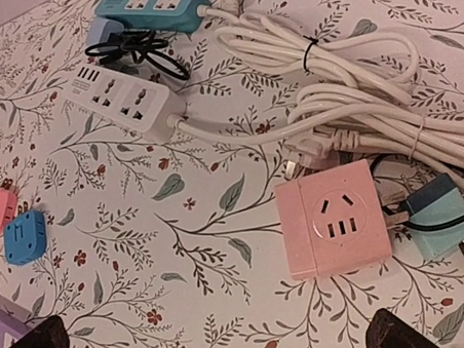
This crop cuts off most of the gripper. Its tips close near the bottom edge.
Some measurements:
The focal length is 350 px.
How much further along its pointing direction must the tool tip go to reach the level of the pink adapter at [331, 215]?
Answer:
around 9.4 cm
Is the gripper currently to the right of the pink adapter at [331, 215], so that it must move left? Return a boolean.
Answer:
false
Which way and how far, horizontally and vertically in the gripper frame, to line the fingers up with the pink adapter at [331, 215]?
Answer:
right 6.5 cm, down 2.1 cm
